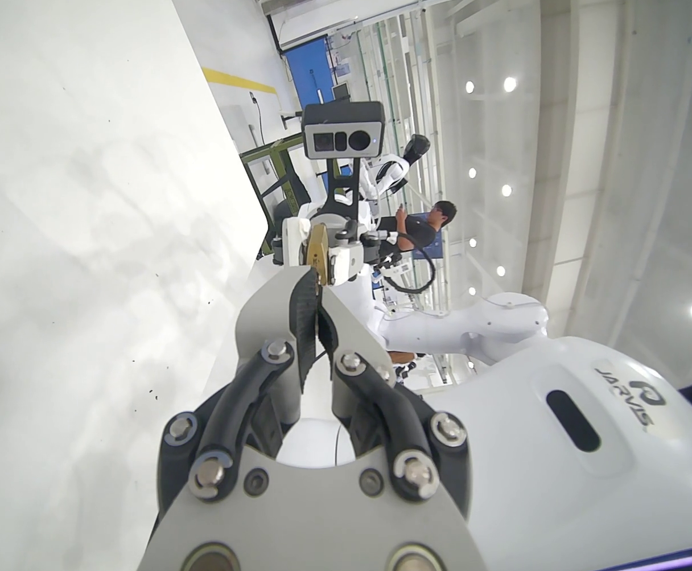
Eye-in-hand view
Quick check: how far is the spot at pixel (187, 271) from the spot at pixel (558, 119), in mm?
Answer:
4629 millimetres or so.
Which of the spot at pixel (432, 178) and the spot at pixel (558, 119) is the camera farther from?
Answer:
Farther: the spot at pixel (432, 178)
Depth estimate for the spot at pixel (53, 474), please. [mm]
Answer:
Close to 145 millimetres.
